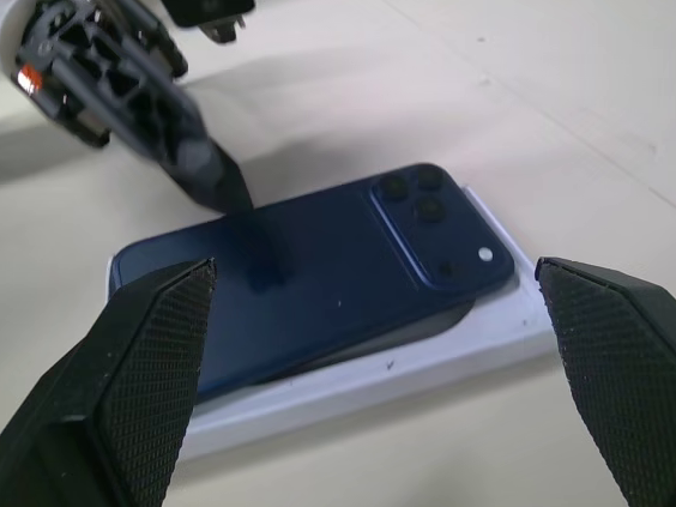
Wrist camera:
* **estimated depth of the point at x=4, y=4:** 18.0 centimetres
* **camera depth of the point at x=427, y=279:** 19.4 centimetres
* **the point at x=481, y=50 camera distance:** 38.4 centimetres
